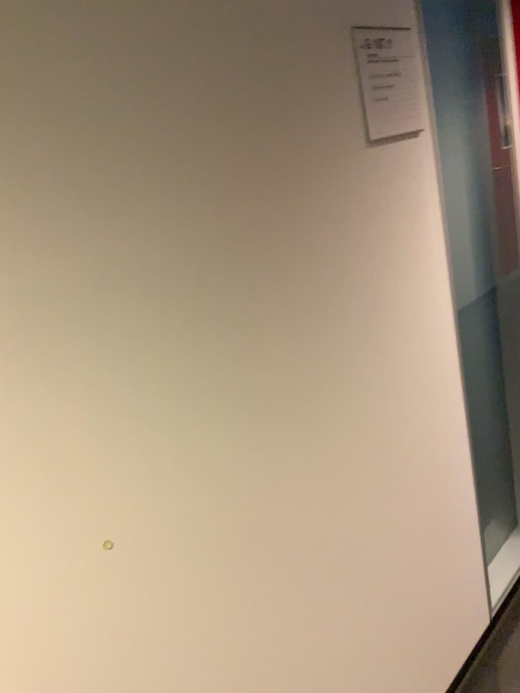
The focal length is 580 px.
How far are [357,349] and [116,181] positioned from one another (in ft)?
2.02

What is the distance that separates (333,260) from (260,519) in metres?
0.50

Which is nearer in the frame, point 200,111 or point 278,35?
point 200,111

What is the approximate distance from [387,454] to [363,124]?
0.71 metres

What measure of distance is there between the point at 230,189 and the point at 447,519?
42.4 inches

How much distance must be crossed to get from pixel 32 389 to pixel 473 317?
1.53 m

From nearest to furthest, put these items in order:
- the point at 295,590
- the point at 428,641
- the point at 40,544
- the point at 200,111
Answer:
the point at 40,544, the point at 200,111, the point at 295,590, the point at 428,641

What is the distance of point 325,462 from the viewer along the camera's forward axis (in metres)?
1.12

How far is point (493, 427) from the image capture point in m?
1.90

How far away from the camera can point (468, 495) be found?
159 cm

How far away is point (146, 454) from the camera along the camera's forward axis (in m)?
0.83

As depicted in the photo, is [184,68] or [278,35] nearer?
[184,68]

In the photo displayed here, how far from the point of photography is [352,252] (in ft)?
3.79

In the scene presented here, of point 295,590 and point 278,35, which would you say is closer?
point 278,35

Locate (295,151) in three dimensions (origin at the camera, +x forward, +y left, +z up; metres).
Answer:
(1.02, -0.06, 0.33)

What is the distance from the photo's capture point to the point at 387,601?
132 centimetres

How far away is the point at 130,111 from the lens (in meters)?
0.78

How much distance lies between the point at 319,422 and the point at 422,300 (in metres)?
0.45

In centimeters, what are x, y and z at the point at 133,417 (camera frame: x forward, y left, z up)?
(81, 18, -11)

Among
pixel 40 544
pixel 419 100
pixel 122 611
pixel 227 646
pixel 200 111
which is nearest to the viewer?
pixel 40 544

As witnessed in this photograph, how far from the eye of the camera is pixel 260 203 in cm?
96

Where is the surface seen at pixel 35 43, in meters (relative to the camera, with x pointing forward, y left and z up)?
(0.69, 0.27, 0.35)

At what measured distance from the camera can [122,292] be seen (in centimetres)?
79
